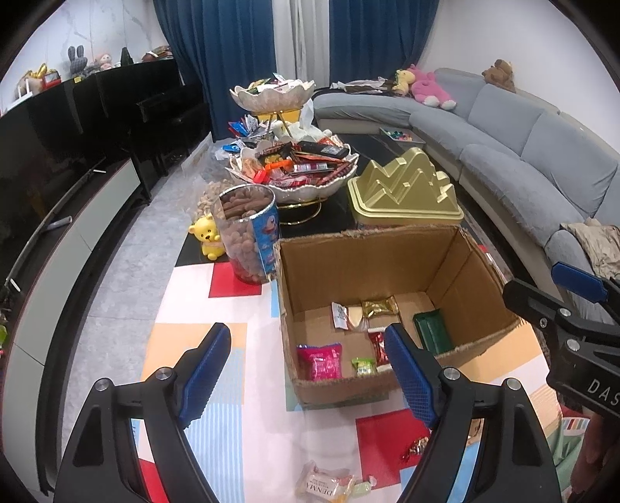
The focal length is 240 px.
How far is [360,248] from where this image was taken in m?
0.265

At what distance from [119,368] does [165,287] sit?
425mm

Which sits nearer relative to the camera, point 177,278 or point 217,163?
point 177,278

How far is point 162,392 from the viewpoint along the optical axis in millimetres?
61

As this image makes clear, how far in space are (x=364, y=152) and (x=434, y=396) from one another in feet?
2.793

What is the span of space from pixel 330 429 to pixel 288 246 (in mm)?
230

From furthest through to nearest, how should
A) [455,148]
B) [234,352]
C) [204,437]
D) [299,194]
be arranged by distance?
[455,148], [299,194], [234,352], [204,437]

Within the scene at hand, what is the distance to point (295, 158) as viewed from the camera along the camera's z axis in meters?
0.489

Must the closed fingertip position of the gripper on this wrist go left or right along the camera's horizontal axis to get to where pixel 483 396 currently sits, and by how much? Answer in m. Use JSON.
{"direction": "right", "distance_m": 0.062}

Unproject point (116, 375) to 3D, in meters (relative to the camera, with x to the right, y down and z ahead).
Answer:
(-0.750, 0.442, 0.635)

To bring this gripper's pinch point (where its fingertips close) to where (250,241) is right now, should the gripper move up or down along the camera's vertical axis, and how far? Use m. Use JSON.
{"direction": "up", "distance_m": 0.065}

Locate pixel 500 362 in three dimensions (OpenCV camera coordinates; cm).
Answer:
(31.6, 16.3, 26.9)

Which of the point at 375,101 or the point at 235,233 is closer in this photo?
the point at 235,233

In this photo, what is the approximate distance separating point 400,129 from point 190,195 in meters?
1.785

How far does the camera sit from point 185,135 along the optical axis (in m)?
1.536

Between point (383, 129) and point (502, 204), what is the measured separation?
3.704ft

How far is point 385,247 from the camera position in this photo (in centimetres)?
26.8

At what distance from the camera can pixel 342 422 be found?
249 mm

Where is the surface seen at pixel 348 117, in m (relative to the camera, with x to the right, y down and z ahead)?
(0.312, -1.114, 1.559)

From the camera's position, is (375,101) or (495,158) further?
(375,101)

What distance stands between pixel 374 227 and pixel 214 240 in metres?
0.285

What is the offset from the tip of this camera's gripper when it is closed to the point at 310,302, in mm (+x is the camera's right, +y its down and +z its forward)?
(5, 21, 204)

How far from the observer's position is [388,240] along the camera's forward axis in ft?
0.855

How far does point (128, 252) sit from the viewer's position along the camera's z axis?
1.093 m

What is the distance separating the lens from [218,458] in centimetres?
21.2

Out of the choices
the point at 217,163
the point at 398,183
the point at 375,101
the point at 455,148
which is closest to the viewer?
the point at 398,183

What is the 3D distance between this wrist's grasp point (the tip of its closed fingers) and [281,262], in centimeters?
11.7
